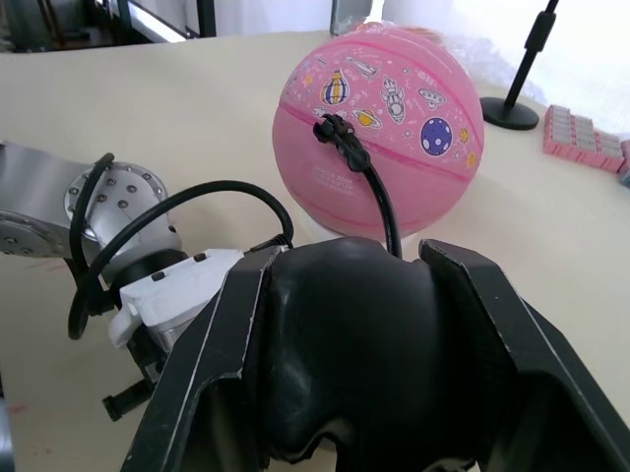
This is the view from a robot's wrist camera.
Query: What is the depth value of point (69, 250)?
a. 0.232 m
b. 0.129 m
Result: a. 0.232 m
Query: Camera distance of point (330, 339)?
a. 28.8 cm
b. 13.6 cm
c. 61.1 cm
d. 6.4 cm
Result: d. 6.4 cm
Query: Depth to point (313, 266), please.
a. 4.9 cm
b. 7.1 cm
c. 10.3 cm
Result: b. 7.1 cm
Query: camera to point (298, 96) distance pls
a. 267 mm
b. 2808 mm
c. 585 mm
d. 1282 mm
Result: a. 267 mm
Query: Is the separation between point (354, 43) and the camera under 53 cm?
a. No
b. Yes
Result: b. Yes
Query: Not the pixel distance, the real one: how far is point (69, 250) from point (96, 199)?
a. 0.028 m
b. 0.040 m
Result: b. 0.040 m
